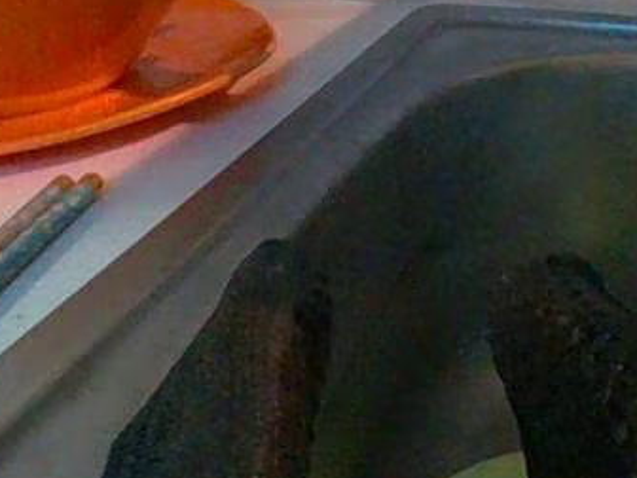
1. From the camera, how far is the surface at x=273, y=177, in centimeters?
25.6 centimeters
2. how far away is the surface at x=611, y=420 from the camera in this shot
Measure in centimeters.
6.8 centimeters
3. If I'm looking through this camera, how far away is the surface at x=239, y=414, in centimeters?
6.7 centimeters
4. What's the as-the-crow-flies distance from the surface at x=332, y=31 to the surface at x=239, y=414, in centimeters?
35.1 centimeters
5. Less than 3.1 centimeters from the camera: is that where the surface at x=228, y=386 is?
no
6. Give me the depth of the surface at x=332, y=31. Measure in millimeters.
395 millimeters
